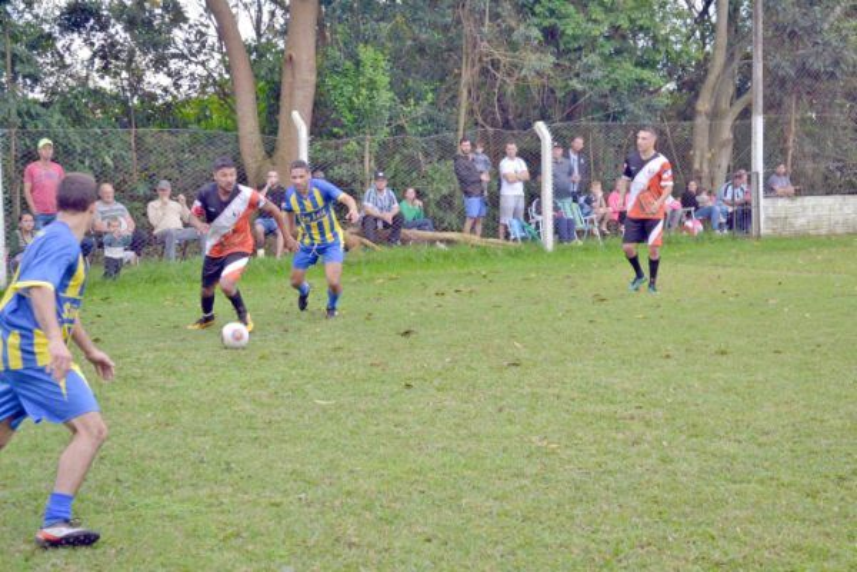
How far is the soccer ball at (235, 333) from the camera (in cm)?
978.1
